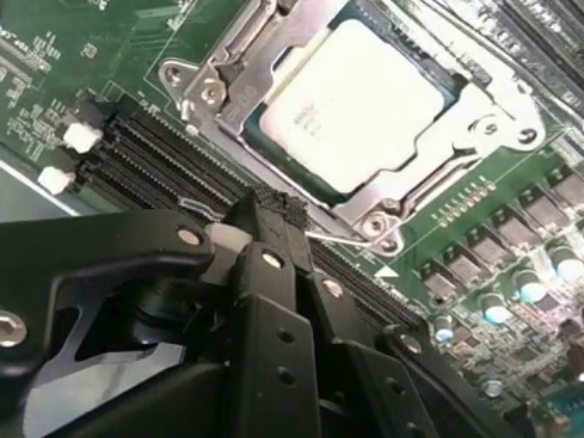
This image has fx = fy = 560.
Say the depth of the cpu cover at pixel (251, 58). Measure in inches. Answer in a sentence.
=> Relative to the camera, the cpu cover at pixel (251, 58) sits at a depth of 6.5 inches.
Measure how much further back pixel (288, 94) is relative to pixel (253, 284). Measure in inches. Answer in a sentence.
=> From the viewpoint, pixel (288, 94) is farther than pixel (253, 284) by approximately 2.5 inches.
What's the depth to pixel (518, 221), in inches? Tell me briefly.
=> The camera is separated from pixel (518, 221) by 7.3 inches.
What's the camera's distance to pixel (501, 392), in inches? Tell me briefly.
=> Pixel (501, 392) sits 9.4 inches from the camera.
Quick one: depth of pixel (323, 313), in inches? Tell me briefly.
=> The distance between the lens and pixel (323, 313) is 4.5 inches.
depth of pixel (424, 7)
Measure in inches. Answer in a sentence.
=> The estimated depth of pixel (424, 7) from the camera is 6.2 inches.
